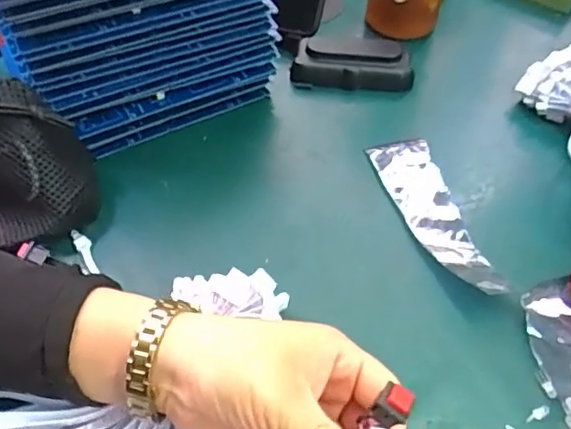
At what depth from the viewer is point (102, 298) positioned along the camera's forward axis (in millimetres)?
294

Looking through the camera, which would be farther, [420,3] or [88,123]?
[420,3]

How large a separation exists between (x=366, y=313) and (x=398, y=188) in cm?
10.9

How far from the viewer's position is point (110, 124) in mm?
451

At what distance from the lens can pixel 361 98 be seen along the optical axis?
0.52 metres

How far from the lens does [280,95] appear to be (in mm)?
519

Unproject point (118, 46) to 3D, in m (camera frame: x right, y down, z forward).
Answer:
(-0.123, -0.123, 0.422)

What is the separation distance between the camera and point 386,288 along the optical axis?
15.16 inches

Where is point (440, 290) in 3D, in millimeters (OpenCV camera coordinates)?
(102, 50, 379)

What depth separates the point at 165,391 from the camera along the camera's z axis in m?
0.27

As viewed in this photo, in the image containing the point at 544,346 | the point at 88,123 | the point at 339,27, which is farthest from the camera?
the point at 339,27

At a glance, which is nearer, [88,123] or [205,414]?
[205,414]

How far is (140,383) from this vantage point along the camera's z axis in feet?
0.87

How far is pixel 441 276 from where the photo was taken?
1.257 feet

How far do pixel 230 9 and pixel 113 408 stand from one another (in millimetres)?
299

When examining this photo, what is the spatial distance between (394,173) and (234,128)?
141 mm

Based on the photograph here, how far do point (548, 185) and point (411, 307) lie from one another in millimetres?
176

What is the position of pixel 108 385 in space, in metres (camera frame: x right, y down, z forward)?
(-0.086, 0.083, 0.279)

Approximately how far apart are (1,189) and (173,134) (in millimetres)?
141

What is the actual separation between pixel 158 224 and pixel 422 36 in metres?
0.32

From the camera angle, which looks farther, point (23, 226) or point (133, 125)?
point (133, 125)

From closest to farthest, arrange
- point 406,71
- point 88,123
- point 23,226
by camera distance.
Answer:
point 23,226 → point 88,123 → point 406,71

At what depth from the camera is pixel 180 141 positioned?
0.47 meters
